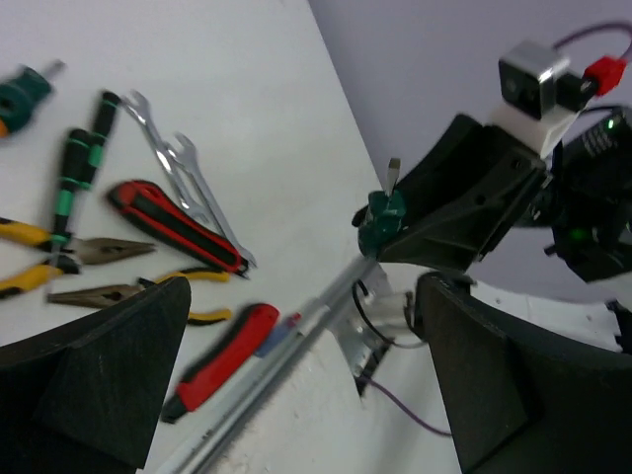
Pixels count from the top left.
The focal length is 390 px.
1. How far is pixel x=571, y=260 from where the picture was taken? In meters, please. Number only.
0.346
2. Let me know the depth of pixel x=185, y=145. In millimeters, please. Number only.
409
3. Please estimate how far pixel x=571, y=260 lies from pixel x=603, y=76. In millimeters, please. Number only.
172
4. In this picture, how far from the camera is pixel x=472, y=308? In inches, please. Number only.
4.2
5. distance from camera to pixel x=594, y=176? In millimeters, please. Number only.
293
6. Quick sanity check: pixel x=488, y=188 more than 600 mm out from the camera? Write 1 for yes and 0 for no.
0
